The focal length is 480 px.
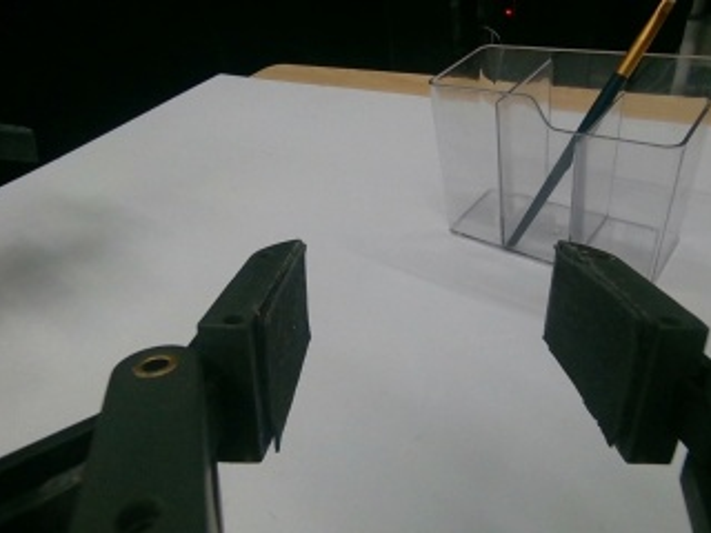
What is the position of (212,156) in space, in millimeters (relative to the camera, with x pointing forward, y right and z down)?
(493, -142, -110)

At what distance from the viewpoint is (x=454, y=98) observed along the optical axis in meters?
0.248

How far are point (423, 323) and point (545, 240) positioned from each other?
3.27 inches

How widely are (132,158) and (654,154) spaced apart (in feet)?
1.626

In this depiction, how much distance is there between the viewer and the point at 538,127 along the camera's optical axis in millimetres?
223

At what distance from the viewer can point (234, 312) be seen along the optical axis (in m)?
0.077

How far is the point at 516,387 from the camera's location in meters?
0.221

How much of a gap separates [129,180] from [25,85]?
81.3 centimetres

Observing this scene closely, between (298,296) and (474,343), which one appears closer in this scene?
(298,296)

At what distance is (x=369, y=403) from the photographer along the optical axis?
0.234 m

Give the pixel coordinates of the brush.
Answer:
(585, 123)

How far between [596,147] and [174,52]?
4.541 feet

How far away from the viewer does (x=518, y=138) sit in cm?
23.5

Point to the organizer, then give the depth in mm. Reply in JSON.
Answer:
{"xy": [574, 167], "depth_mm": 223}

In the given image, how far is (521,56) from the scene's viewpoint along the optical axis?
26.7 centimetres

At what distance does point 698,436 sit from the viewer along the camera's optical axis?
2.64 inches

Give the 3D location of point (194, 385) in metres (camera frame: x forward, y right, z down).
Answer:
(0.067, -0.022, 0.016)

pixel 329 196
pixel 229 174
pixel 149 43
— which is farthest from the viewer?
pixel 149 43

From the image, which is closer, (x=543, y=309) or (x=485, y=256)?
(x=543, y=309)
